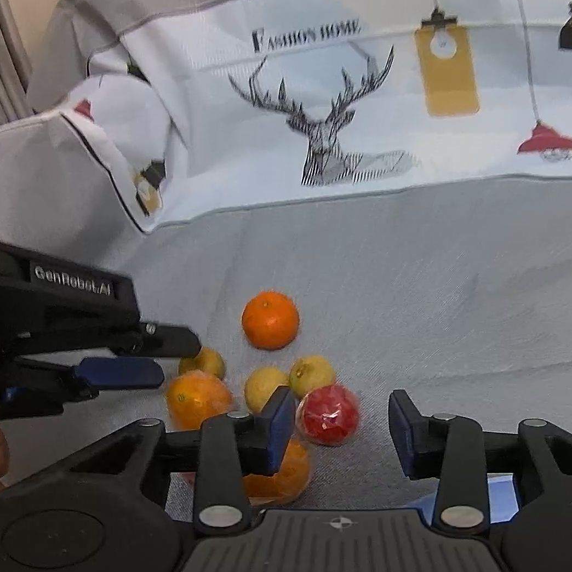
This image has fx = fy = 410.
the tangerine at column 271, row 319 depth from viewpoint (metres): 0.254
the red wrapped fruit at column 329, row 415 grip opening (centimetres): 3.3
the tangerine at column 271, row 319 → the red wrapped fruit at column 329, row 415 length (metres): 0.080
